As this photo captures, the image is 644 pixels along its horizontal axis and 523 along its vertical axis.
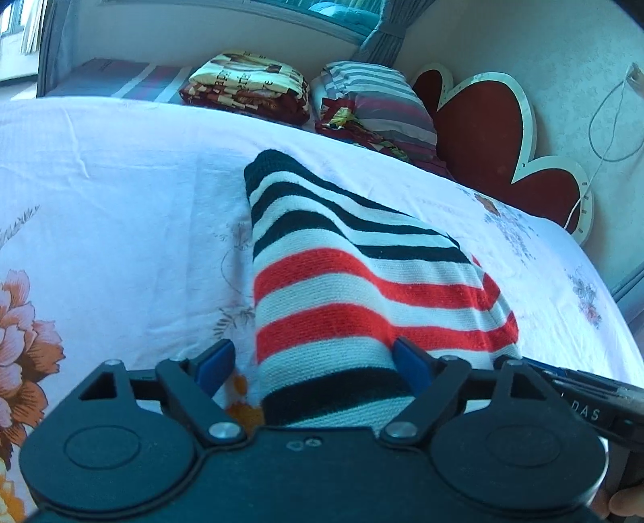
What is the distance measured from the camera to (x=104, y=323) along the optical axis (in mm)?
132

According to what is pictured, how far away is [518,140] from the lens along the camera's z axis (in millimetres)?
959

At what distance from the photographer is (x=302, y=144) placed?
353 mm

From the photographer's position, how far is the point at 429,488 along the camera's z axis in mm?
42

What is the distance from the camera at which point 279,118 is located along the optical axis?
1.029 metres

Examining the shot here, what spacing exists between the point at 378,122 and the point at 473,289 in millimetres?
1128

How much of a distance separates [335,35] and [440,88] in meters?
0.690

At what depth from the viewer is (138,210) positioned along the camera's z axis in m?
0.191

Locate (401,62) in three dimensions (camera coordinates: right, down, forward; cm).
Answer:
(54.5, -131.6, 147.3)

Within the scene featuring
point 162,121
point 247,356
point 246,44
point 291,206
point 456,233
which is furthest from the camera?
point 246,44

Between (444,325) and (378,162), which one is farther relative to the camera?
(378,162)

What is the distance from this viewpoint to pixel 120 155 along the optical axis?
224mm

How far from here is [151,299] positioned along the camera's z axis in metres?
0.153

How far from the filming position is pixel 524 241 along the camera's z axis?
46.6 cm

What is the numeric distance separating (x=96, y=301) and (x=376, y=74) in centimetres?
153.5

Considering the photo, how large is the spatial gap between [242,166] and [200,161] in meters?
0.042

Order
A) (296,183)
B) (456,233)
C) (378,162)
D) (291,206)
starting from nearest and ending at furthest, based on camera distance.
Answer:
(291,206) < (296,183) < (456,233) < (378,162)

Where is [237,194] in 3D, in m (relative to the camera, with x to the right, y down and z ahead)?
(-0.065, -0.068, 0.244)

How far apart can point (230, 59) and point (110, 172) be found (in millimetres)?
1301

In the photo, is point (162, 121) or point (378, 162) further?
point (378, 162)

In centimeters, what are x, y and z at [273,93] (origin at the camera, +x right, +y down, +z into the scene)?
(-15.3, -67.0, 96.3)

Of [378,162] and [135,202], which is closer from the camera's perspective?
[135,202]

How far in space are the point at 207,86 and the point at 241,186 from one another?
962mm
